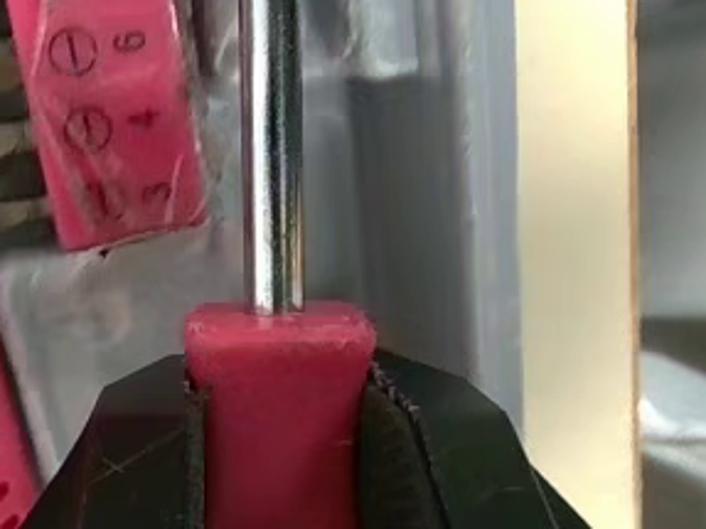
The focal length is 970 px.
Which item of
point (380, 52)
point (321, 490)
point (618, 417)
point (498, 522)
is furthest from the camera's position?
point (618, 417)

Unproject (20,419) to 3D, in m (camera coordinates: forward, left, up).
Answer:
(0.107, 0.038, -0.018)

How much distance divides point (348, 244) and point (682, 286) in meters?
0.191

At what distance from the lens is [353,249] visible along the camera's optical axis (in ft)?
0.411

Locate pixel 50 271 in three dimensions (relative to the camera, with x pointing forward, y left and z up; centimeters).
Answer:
(10.1, 3.2, -0.1)

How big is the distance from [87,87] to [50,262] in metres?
0.019

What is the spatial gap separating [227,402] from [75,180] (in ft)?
0.099

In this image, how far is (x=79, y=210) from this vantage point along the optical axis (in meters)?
0.100

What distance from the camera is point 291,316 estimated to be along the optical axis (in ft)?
0.294

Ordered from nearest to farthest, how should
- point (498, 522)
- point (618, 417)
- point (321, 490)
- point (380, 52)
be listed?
point (498, 522)
point (321, 490)
point (380, 52)
point (618, 417)

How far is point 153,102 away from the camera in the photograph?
0.099 meters

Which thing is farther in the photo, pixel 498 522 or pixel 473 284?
pixel 473 284

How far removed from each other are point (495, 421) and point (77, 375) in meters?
0.049

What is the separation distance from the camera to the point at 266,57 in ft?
0.300

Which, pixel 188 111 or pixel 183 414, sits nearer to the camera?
pixel 183 414

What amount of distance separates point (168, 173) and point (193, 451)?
0.037 meters

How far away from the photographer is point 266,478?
3.46 inches

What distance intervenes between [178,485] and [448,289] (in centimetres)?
5.7

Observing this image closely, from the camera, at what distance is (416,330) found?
124 mm

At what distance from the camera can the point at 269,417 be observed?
86mm

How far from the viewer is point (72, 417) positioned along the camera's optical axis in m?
0.106

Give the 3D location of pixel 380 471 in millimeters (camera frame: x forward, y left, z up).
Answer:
(83, -2, -17)

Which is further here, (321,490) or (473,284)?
(473,284)
